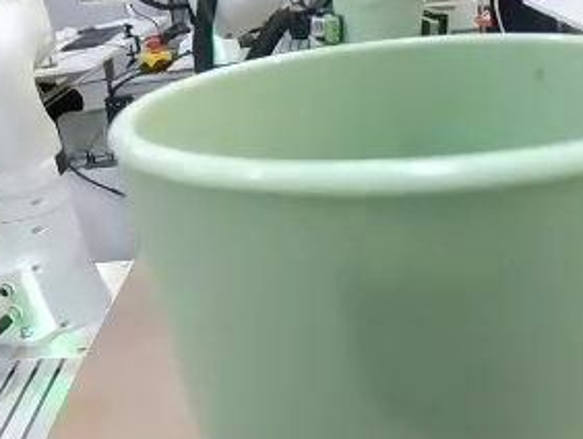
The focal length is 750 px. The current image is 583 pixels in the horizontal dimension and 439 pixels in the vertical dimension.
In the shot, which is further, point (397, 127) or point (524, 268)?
point (397, 127)

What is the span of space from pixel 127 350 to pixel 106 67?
2110 millimetres

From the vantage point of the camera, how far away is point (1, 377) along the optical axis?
0.812 meters

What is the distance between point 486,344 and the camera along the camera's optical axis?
2.32 inches

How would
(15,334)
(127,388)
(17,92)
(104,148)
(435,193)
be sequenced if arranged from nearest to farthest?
(435,193) → (127,388) → (17,92) → (15,334) → (104,148)

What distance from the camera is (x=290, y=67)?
0.114 meters

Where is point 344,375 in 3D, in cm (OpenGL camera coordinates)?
(0.4, -1.4, -6.3)

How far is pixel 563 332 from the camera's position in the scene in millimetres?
59

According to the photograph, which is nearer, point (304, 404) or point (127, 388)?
point (304, 404)

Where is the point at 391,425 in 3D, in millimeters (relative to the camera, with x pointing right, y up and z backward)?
(9, -18, -64)

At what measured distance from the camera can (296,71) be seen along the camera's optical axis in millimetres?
115

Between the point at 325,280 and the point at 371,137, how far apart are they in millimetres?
66

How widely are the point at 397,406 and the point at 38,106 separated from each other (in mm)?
810

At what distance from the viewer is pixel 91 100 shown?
8.532 ft

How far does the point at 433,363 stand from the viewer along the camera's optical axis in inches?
2.37

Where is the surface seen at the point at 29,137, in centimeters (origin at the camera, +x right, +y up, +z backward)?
(-29.7, 8.8, -79.7)

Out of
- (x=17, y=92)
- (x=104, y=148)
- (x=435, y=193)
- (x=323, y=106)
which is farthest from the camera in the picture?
(x=104, y=148)

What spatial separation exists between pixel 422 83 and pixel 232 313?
0.066 metres

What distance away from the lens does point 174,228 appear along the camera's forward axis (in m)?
0.067

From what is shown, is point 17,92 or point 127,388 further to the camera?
point 17,92

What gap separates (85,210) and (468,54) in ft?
8.383

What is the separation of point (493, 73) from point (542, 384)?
0.066 meters

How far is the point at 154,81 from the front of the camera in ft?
7.755
